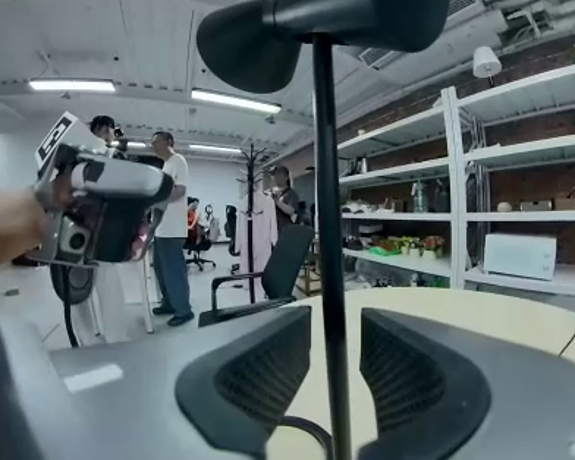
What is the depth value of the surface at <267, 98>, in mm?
Approximately 3227 mm
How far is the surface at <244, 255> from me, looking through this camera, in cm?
Approximately 233.5 cm
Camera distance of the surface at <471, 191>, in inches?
Approximately 60.7 in
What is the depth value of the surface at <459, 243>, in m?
Approximately 1.201 m
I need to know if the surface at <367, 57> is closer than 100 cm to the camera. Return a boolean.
False
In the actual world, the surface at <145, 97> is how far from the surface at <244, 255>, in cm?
Approximately 289.4 cm
